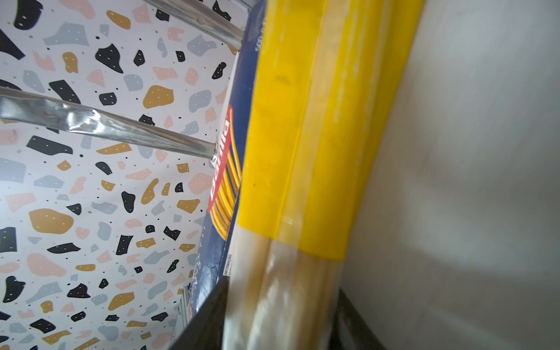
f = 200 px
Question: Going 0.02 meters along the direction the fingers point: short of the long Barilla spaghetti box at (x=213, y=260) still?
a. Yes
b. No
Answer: a

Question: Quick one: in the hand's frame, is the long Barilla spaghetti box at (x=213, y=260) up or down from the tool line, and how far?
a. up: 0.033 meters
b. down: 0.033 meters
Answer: b

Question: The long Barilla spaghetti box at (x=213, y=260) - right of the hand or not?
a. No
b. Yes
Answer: a

